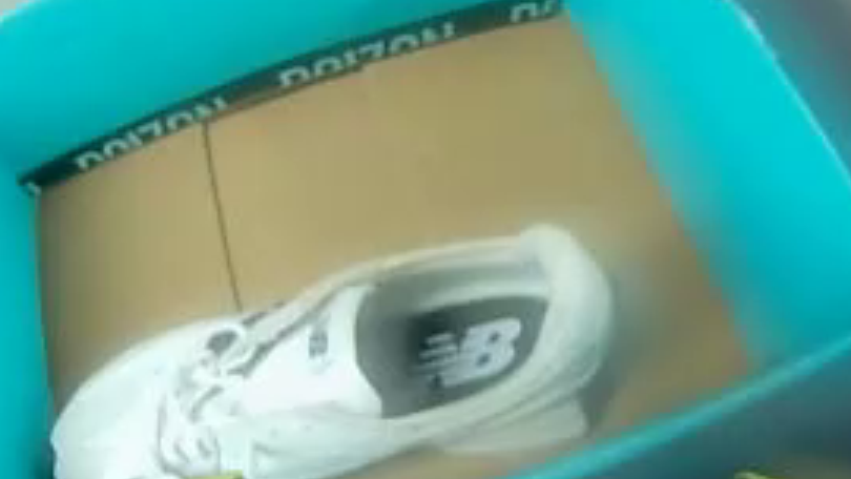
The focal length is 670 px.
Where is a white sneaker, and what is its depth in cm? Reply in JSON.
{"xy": [461, 348], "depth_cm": 29.5}
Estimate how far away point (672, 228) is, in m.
0.369
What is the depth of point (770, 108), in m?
0.247
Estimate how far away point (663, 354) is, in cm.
34.2
